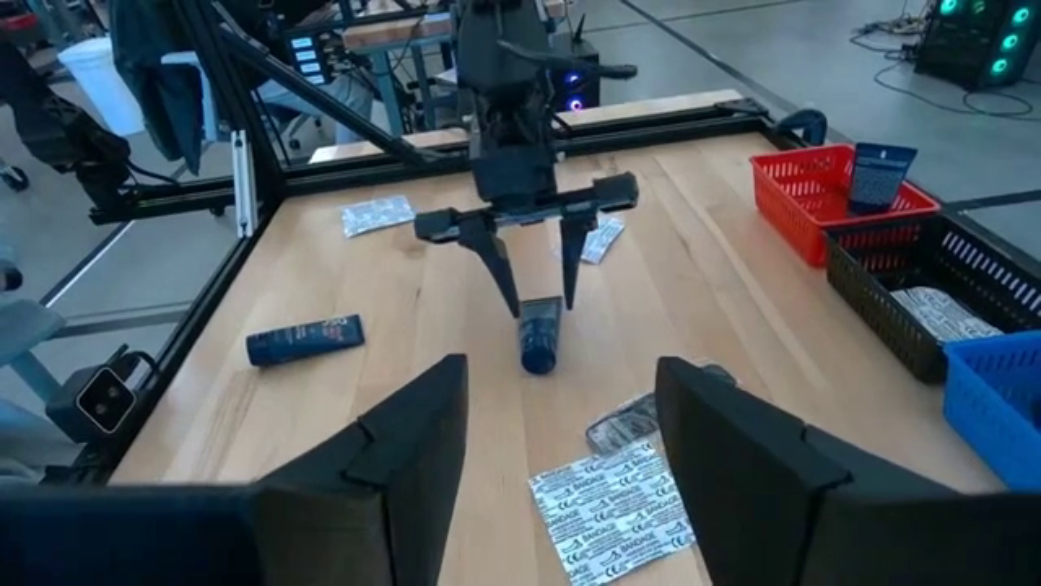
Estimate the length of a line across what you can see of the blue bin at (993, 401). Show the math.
Real size ≈ 8.1 cm
Edge pixels: (992, 337), (992, 467)
Size in pixels = 467 - 337 = 130 px
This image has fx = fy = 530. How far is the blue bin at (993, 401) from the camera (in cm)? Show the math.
Distance from the camera = focal length * real size / size in pixels = 530 * 8.1 / 130 = 33.0 cm
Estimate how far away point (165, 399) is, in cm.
47.3
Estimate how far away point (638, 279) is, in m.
0.529
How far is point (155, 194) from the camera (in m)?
0.800
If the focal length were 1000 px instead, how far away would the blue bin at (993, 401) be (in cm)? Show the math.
Distance from the camera = focal length * real size / size in pixels = 1000 * 8.1 / 130 = 62.3 cm
